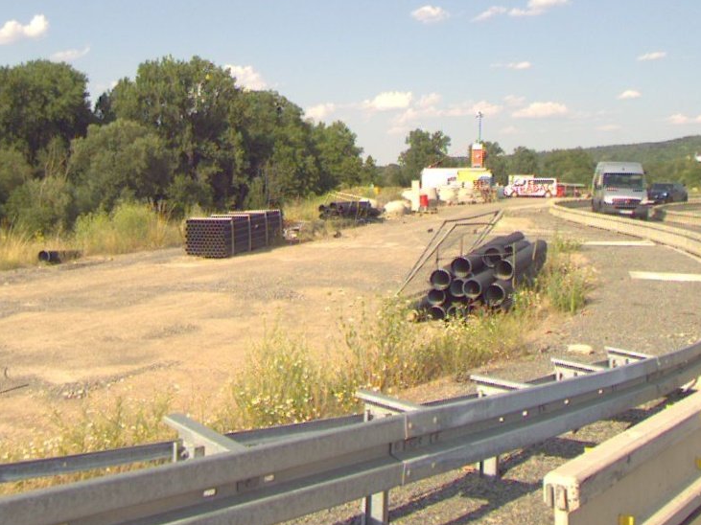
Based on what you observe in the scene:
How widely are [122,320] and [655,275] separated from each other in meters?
9.84

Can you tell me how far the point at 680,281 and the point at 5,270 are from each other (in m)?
14.7

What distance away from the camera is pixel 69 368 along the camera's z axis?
11943 millimetres

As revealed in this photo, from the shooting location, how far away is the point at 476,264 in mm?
15845

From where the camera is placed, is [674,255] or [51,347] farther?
[674,255]

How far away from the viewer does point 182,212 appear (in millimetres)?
31661

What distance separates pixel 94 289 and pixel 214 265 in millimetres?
4230

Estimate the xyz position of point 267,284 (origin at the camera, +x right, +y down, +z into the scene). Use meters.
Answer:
(-1.75, 0.44, 19.61)

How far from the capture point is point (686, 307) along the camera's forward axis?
47.2 ft

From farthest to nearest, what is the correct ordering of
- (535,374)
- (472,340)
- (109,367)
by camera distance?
(109,367), (472,340), (535,374)

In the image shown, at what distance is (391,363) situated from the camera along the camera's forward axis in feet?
32.4

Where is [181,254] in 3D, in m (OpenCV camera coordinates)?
(-4.62, -0.19, 25.75)

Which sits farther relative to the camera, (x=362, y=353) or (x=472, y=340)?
(x=472, y=340)

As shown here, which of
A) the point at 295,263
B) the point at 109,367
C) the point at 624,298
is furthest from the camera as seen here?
the point at 295,263

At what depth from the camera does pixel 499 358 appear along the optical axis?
10491 millimetres

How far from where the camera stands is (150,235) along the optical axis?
29.0 meters

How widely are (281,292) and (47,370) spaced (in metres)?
7.09

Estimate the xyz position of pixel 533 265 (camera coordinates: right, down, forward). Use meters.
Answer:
(3.20, 0.04, 18.14)

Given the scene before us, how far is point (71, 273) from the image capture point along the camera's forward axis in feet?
72.3

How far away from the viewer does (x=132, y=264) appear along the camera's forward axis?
930 inches

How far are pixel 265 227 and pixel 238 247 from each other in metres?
2.50

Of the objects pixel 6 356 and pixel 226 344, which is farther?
pixel 226 344

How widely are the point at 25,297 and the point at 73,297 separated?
106 centimetres
